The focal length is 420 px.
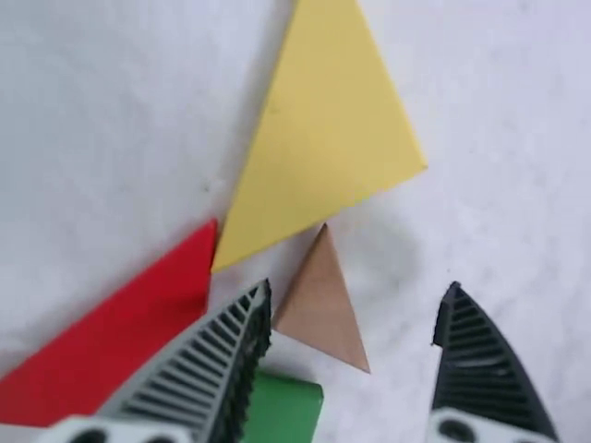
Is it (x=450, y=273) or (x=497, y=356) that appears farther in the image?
(x=450, y=273)

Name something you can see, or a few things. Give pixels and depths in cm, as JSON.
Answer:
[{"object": "white tabletop", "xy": [92, 92], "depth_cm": 11.2}]

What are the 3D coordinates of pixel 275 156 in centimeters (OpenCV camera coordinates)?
(-0.5, -1.7, 11.0)

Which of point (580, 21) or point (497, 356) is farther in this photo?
point (580, 21)

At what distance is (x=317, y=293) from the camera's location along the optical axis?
117 mm

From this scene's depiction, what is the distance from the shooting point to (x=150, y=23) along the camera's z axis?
0.362 ft

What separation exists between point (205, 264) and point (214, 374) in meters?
0.03

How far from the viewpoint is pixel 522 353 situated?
0.435 feet

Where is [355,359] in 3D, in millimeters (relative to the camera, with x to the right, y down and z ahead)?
(17, 40, 121)

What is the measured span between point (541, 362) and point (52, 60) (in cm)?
16.9

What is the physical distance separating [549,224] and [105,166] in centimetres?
13.1

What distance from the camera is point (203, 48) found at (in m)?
0.11

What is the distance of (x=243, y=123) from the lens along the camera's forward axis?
11.6cm

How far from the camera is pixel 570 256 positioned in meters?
0.13

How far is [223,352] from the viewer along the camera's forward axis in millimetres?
94

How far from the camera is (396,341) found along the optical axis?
0.423ft

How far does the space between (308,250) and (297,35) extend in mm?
58
